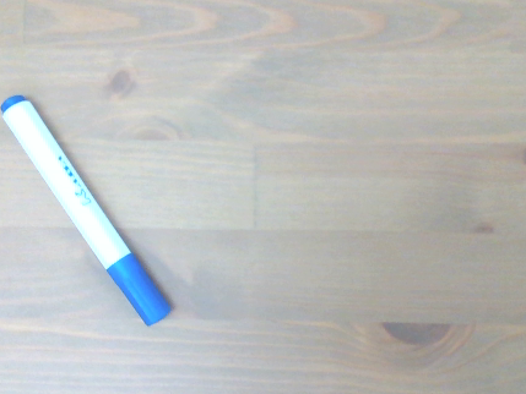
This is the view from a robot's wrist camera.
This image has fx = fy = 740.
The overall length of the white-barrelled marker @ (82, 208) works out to 13 cm.
